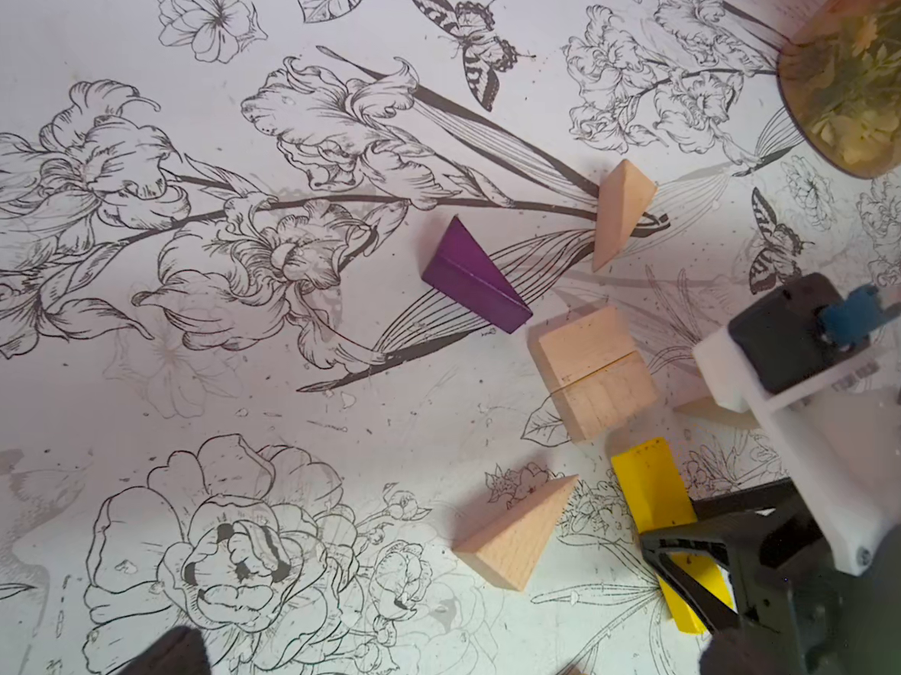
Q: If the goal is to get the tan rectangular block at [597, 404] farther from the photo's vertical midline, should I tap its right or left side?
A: left
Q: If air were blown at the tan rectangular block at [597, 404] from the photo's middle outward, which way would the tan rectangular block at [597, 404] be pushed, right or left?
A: right
